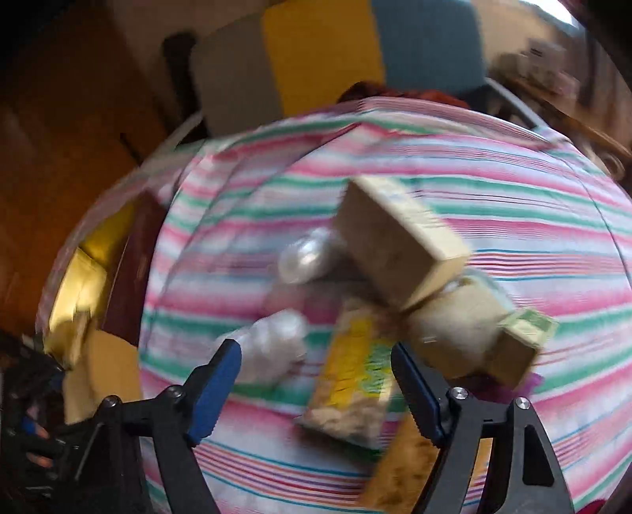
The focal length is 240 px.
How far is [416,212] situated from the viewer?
155mm

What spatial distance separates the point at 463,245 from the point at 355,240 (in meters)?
0.080

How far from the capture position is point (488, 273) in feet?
0.574

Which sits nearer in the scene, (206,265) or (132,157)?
(206,265)

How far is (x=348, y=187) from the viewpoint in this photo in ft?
0.567

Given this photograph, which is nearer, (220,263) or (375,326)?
(375,326)

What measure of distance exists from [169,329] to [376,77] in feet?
2.875

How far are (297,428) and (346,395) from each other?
0.048 meters

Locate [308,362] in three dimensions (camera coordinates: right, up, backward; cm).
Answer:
(-0.4, -6.4, -17.4)

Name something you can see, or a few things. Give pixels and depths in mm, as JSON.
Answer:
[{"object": "sponge", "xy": [403, 471], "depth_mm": 95}, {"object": "yellow-green packet", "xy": [352, 380], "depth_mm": 140}]

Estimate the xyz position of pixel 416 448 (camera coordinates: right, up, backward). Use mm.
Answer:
(55, -93, -100)

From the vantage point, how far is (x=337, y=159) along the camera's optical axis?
0.288 metres

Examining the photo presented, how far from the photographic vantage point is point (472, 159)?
251 mm

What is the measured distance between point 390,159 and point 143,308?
356 mm

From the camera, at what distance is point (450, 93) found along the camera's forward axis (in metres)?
0.540

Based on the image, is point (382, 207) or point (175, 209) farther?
point (175, 209)

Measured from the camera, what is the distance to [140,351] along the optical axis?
0.199m

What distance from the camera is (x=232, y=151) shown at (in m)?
0.364
